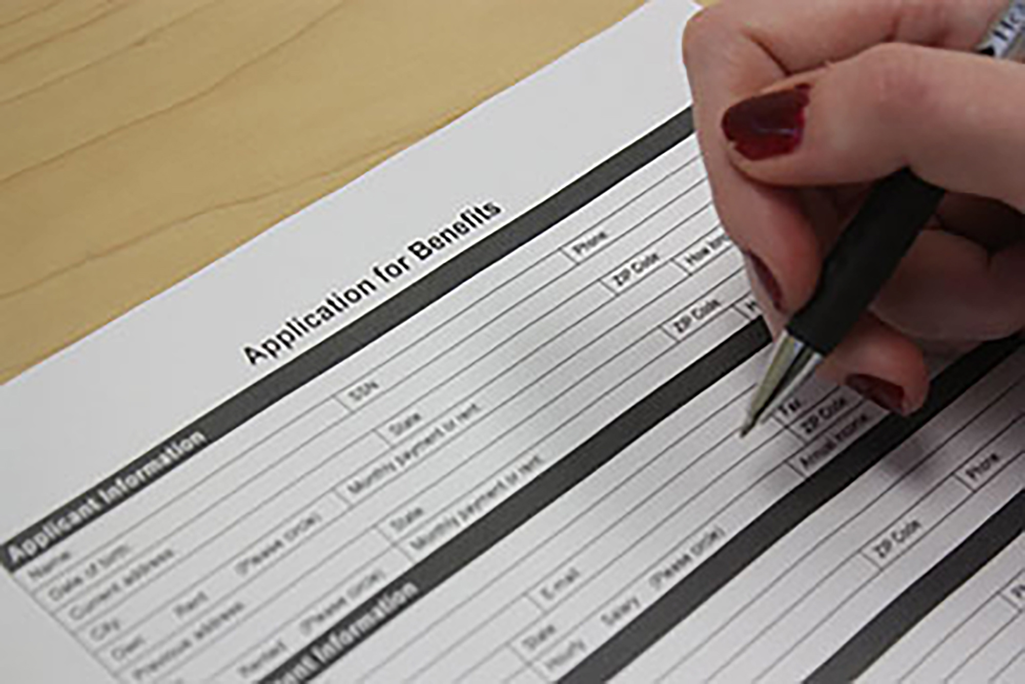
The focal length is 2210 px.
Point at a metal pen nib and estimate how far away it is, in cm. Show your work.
Location: (780, 379)
Edge pixels: (741, 436), (803, 343)
Span in the image = sqrt((803 - 741)**2 + (436 - 343)**2) = 112 px
True span ~ 1.8 cm
Depth = focal length * true span / span in the image = 2210 * 1.8 / 112 = 35.5 cm
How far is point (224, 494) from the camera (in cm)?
35.8
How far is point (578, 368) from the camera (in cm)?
37.5
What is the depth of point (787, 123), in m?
0.351
